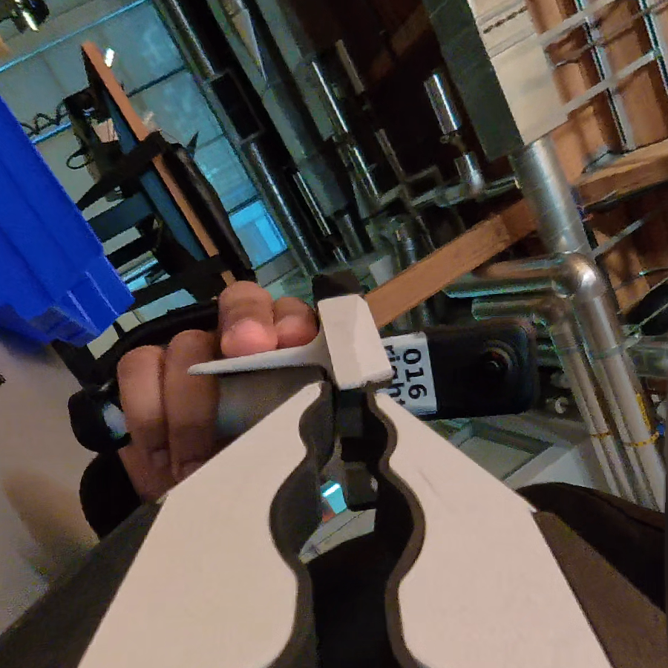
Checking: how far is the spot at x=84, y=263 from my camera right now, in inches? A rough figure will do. 18 inches.
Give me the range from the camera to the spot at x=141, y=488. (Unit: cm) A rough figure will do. 28 centimetres.
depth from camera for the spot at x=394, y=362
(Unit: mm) 291 millimetres.
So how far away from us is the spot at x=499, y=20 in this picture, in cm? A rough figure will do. 286 centimetres.
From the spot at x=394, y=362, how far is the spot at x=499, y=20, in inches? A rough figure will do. 117 inches.
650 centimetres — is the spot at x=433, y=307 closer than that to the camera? Yep.
